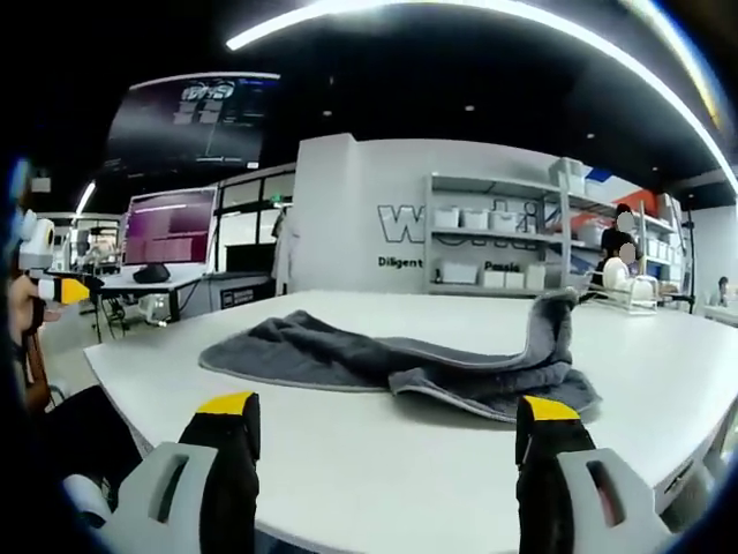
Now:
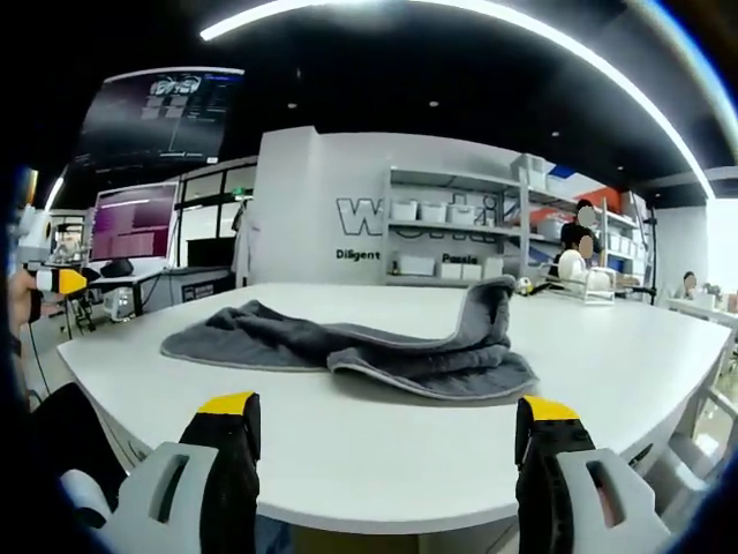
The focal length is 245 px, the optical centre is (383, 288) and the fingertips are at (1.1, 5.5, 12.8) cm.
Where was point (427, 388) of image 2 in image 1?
[497, 411]
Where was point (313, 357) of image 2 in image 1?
[371, 376]
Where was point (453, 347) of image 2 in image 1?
[521, 366]
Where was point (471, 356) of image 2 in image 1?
[537, 374]
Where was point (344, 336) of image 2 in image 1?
[408, 355]
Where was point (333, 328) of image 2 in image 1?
[394, 345]
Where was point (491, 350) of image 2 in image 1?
[556, 368]
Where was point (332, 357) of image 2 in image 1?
[396, 377]
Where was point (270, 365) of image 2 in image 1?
[324, 383]
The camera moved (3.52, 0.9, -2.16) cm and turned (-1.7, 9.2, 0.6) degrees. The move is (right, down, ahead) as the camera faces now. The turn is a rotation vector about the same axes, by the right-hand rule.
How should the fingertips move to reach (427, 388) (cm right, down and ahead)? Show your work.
Same point in image 1: (497, 411)
Lens distortion: too large to triangulate
Depth by eye ≈ 25.7 cm
Right of the camera ≈ 5.0 cm
Down from the camera ≈ 11.3 cm
From the fingertips = (right, down, depth) − fingertips = (5.0, 11.3, 25.7) − (1.1, 5.5, 12.8) = (3.9, 5.8, 12.9) cm
Between the fingers? no
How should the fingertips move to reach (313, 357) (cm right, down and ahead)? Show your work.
Same point in image 1: (371, 376)
Lens distortion: too large to triangulate
Depth by eye ≈ 31.9 cm
Right of the camera ≈ -9.7 cm
Down from the camera ≈ 9.5 cm
From the fingertips = (right, down, depth) − fingertips = (-9.7, 9.5, 31.9) − (1.1, 5.5, 12.8) = (-10.8, 4.0, 19.1) cm
Between the fingers? no
